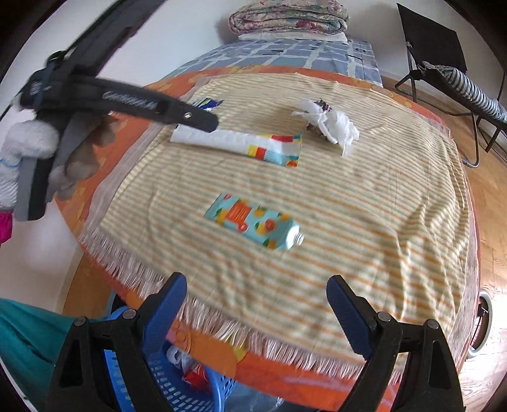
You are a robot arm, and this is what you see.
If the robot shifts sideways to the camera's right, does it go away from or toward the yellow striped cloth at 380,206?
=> toward
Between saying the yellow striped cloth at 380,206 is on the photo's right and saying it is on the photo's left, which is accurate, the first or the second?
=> the first
